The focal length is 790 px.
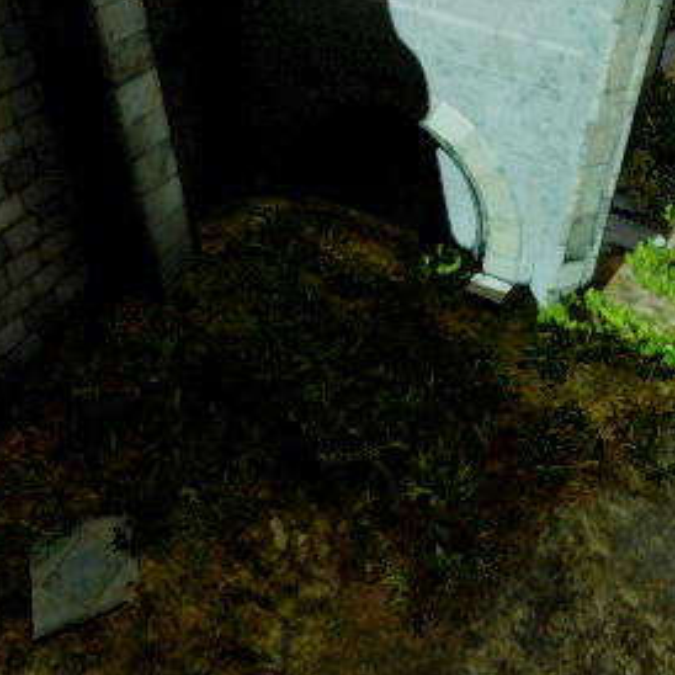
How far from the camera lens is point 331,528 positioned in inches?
295

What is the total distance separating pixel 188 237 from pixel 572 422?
452 cm

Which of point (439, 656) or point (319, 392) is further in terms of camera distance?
point (319, 392)

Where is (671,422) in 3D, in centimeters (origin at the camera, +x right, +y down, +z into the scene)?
(351, 89, 805)

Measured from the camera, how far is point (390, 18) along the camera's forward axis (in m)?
8.04

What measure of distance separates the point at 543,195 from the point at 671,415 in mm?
2754

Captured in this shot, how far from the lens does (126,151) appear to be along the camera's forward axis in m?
7.63

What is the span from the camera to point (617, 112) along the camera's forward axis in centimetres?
743

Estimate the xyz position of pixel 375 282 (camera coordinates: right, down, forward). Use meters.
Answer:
(0.47, -0.65, 8.92)

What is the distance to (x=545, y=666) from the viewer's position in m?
6.95

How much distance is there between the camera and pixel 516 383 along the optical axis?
8509 mm

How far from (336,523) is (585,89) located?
4.71m

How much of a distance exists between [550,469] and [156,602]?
3.48 meters

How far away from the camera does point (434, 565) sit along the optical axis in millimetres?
7272

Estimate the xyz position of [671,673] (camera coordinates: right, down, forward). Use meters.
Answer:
(2.84, 2.77, 6.82)

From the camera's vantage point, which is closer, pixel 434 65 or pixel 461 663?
pixel 461 663

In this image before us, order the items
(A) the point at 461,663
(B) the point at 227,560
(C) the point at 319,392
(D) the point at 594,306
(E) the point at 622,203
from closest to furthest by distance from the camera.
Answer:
(A) the point at 461,663 < (B) the point at 227,560 < (C) the point at 319,392 < (D) the point at 594,306 < (E) the point at 622,203

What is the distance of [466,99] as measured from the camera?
8.23 metres

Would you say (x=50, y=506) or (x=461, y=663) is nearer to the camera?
(x=461, y=663)

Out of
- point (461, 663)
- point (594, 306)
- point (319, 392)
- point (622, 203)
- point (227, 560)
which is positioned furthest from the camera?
point (622, 203)

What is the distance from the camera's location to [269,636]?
7.11 metres

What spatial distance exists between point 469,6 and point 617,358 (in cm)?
424

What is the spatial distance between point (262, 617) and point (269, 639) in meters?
0.18
